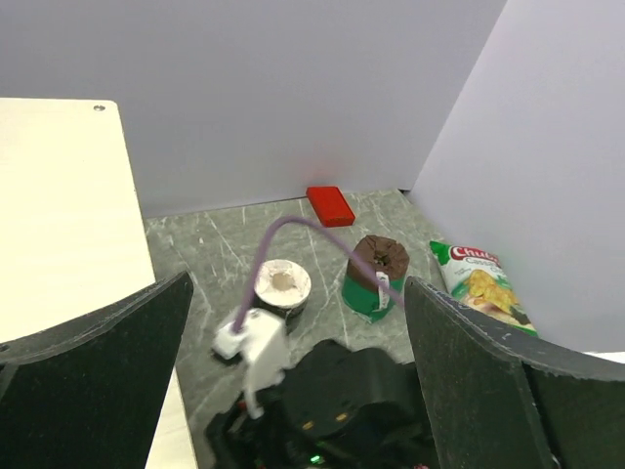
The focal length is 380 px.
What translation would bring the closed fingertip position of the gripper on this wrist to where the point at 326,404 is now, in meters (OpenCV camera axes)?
(0.015, 0.082, 0.078)

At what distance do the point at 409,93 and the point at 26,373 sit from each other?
945 mm

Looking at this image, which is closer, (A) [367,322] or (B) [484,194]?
(A) [367,322]

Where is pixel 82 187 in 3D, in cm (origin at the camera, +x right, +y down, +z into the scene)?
(-20.6, -4.5, 34.2)

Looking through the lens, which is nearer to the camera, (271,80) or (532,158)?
(271,80)

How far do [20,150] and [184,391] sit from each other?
39.0 centimetres

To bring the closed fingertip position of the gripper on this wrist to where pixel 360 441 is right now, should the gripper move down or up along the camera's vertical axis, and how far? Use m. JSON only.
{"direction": "down", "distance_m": 0.106}

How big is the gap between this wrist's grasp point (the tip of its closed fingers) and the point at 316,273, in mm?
665

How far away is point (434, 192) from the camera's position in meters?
1.083

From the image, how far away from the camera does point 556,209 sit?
2.604 ft

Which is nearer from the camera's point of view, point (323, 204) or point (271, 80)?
point (271, 80)

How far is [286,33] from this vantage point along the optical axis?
682 millimetres

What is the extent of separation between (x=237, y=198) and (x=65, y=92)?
1.338 feet

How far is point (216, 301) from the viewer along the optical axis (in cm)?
70.2

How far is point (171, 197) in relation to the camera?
0.836m

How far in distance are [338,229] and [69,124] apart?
2.059ft

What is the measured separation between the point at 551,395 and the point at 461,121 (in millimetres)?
1017

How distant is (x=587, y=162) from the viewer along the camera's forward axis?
0.729 m

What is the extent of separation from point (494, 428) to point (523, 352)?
16mm

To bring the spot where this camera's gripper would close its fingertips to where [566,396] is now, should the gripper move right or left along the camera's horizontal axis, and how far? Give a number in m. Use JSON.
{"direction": "right", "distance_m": 0.042}

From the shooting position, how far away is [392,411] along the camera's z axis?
0.728 feet

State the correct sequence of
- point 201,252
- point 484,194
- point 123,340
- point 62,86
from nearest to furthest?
point 123,340 < point 62,86 < point 201,252 < point 484,194

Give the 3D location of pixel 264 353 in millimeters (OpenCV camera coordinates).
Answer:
(-36, 89, 294)

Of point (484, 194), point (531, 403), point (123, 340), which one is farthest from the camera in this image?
point (484, 194)

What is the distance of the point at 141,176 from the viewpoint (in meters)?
0.767

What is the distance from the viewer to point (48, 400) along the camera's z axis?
0.071 m

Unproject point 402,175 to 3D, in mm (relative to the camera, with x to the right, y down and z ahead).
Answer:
(264, -177, 1101)
